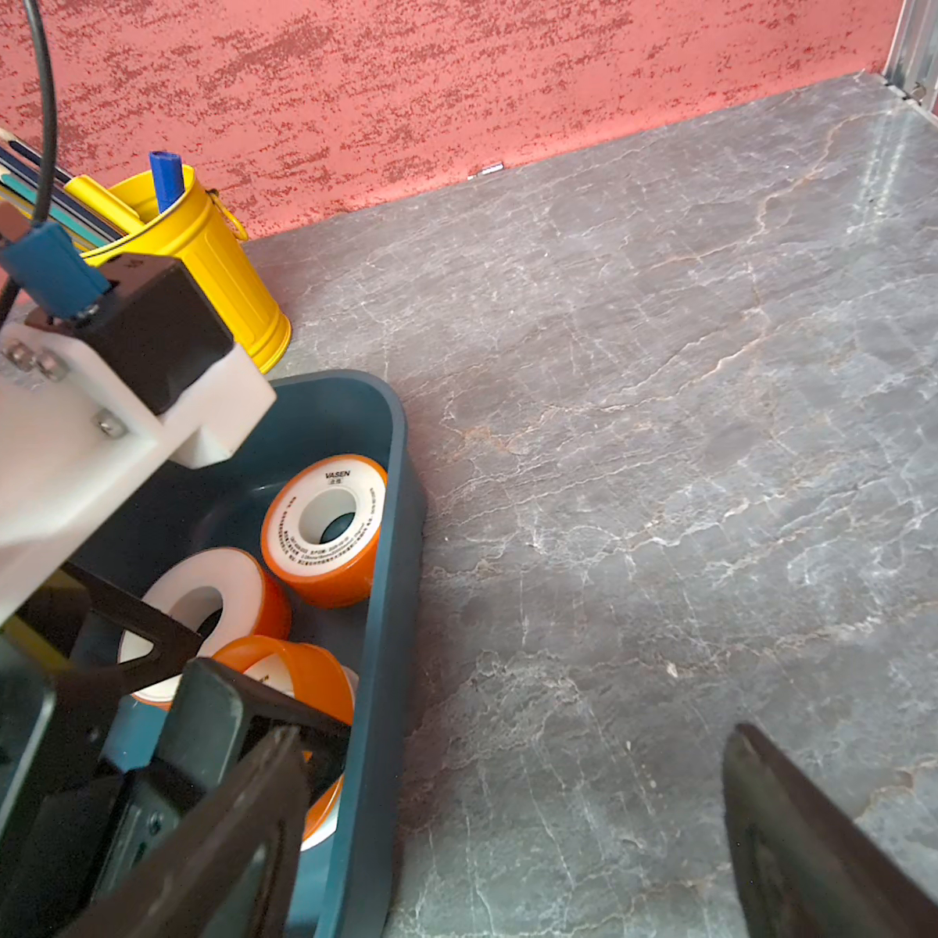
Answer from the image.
Please state the horizontal and vertical adjustment that aligns the gripper's axis with the yellow pen bucket at (220, 269).
A) right by 18.9 cm, down by 3.8 cm
B) left by 18.9 cm, down by 3.8 cm
C) left by 18.9 cm, up by 3.8 cm
D) right by 18.9 cm, up by 3.8 cm
Answer:
C
Given the gripper's current pointing direction, how far ahead of the fingertips is the yellow pen bucket at (220, 269)?
A) 14.7 cm
B) 59.3 cm
C) 29.5 cm
Answer:
C
